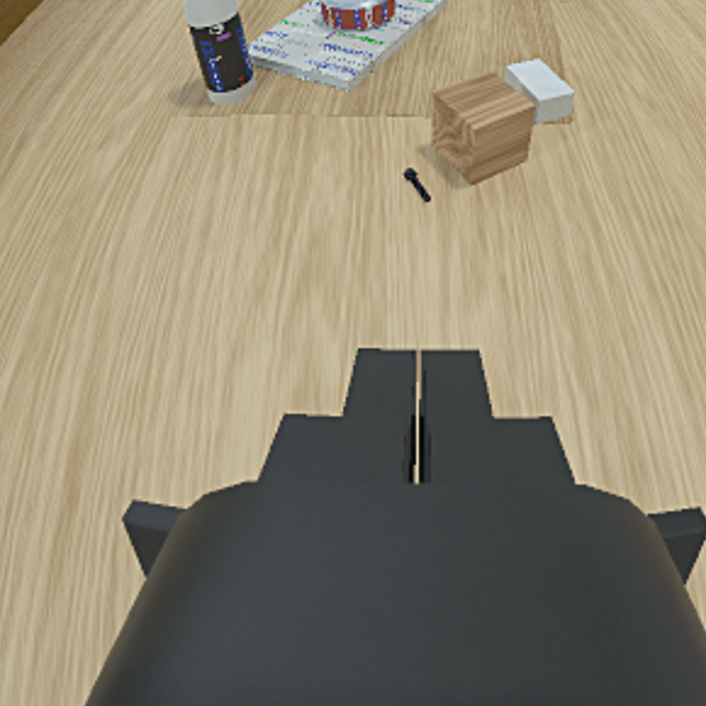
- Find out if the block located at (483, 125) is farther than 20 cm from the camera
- Yes.
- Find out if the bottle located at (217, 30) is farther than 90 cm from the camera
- No.
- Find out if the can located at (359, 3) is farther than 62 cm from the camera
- No.
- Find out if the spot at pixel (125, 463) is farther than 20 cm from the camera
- Yes.
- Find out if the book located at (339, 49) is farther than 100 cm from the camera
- No.
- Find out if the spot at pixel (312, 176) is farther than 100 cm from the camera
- No.
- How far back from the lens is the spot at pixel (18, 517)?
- About 31.8 cm.
